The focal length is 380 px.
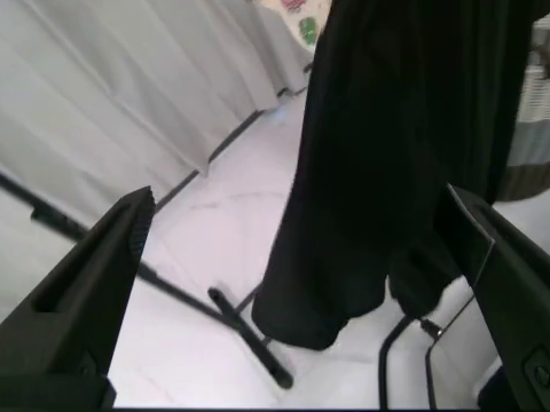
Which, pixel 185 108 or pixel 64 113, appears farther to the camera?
pixel 185 108

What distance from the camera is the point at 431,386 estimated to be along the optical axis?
2.338 ft

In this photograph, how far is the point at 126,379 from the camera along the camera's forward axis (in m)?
1.232

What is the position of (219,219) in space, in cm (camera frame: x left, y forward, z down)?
(21.6, 145.3, 5.2)

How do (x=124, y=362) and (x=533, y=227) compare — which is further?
(x=124, y=362)

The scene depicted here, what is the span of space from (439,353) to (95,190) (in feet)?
4.172

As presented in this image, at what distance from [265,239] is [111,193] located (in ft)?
2.139

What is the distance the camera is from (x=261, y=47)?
1.473 meters

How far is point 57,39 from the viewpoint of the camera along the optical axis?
3.593 ft

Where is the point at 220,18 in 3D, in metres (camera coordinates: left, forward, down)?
(0.198, 1.353, -0.684)

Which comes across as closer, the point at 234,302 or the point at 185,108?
the point at 234,302

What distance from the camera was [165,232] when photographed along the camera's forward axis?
4.970ft

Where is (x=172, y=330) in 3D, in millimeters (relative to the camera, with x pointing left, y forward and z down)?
(351, 1269, 427)

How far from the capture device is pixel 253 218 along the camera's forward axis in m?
1.392

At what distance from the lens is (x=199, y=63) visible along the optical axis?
143.4cm

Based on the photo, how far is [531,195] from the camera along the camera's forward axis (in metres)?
1.016

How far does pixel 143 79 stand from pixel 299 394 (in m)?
1.154

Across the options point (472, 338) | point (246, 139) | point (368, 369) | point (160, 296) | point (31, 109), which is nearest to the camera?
point (472, 338)

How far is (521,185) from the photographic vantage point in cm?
97.7

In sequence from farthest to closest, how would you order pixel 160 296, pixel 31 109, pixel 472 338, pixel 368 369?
pixel 160 296 > pixel 31 109 > pixel 368 369 > pixel 472 338

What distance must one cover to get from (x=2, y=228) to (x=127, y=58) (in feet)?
2.430

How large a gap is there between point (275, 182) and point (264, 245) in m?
0.268

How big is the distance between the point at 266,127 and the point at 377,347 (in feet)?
3.272
